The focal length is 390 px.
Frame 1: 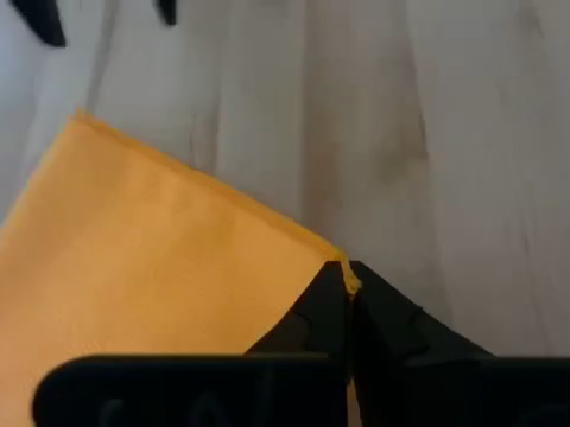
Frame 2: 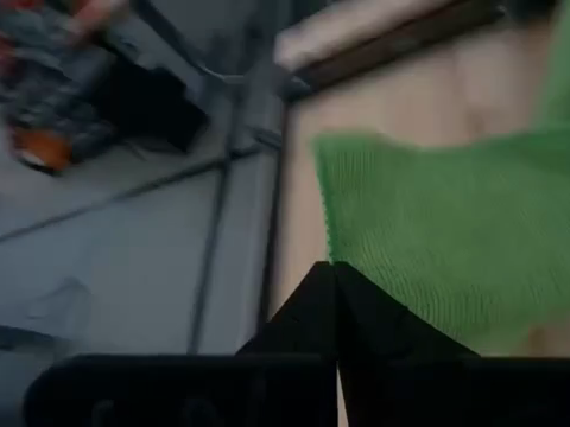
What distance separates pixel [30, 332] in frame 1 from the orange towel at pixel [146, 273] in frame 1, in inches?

2.7

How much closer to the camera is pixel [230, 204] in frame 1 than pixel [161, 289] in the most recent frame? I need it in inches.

67.5

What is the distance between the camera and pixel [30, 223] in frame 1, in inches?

8.4

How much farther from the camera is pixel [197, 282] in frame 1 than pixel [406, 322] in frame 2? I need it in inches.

3.6

